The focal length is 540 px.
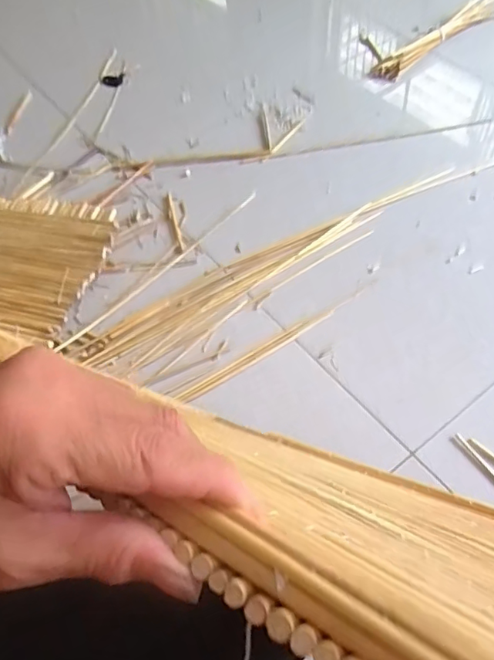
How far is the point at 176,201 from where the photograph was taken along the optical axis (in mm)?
1053

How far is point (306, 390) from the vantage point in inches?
32.60

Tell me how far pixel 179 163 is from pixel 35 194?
28.3 centimetres

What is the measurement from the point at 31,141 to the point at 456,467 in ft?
3.843

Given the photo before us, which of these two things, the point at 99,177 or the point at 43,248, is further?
the point at 99,177

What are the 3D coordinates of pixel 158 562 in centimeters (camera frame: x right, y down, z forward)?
(-2.9, 7.7, 17.7)

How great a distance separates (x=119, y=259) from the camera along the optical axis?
3.228 ft

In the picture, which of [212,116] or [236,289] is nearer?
[236,289]

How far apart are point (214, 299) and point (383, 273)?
0.293 metres

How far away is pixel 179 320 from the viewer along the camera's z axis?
2.930 ft

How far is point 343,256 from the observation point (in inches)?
37.62

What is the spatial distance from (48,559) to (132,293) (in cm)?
78.7

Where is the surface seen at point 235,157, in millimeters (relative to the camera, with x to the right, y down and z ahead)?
(-22, -348, 1131)

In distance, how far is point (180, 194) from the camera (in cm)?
106.9

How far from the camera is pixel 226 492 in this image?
0.182 m

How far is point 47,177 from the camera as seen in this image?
1.087 m

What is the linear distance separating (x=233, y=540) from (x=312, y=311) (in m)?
0.752

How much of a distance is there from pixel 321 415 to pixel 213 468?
641 millimetres

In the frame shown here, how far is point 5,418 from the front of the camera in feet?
0.532

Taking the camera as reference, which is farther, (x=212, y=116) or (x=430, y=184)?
(x=212, y=116)

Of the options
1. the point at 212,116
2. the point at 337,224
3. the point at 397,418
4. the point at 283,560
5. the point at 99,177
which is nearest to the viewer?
the point at 283,560

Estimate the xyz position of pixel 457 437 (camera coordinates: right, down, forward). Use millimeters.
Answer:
(301, 153, 756)

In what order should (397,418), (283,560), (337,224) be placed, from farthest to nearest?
(337,224) → (397,418) → (283,560)
